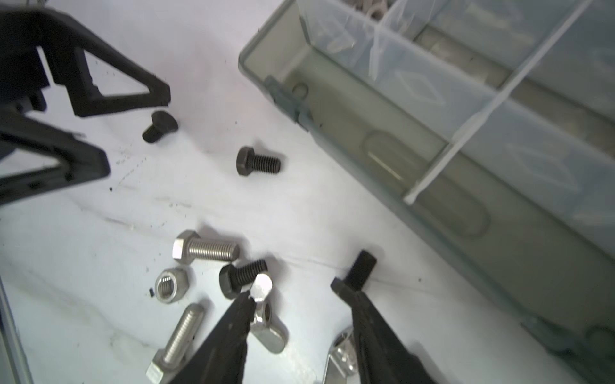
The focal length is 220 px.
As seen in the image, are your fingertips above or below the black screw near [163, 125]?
In the image, the fingertips are below the black screw near [163, 125].

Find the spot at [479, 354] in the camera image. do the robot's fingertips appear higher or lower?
The robot's fingertips are higher in the camera image.

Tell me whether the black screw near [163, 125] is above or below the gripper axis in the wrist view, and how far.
Moving 3.8 centimeters up aligns it.

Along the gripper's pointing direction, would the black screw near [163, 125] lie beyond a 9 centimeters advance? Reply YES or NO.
YES.

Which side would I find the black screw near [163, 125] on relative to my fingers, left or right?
For the black screw near [163, 125], it's left.

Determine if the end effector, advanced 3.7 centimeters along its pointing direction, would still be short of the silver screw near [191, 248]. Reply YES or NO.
YES.

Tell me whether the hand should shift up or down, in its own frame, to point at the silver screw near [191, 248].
The gripper should go down.

